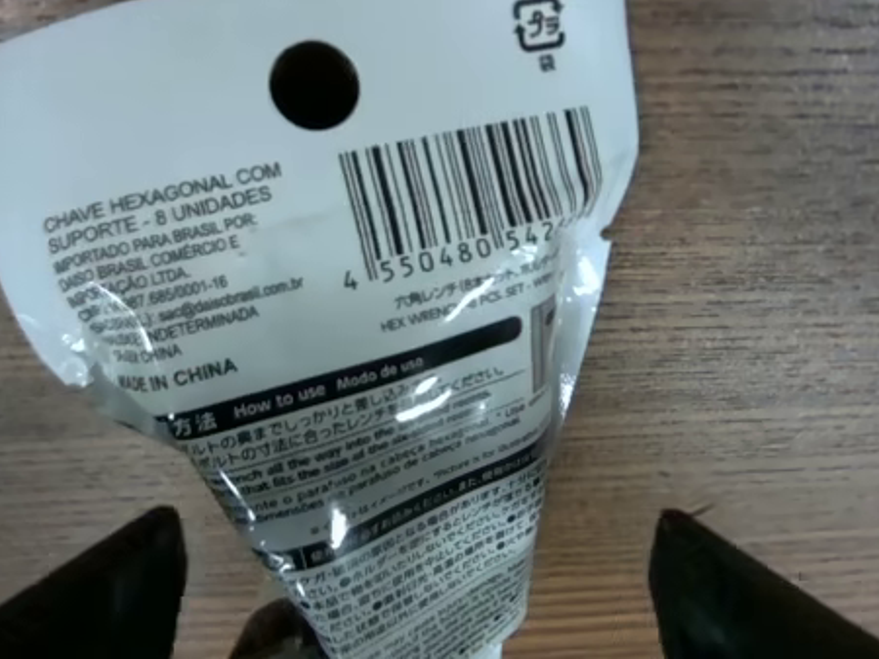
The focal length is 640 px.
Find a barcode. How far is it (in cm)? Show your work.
Location: (460, 186)
Endpoints: (464, 130), (488, 255)
Size in the image = √((488 - 464)² + (255 - 130)²) = 127 px
Real size ≈ 1.5 cm
Depth = focal length × real size / size in the image = 640 × 1.5 / 127 = 7.6 cm
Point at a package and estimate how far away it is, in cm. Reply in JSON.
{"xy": [299, 157], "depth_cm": 7.0}
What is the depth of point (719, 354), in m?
0.109
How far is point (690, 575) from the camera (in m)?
0.080
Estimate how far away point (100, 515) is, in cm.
12.2
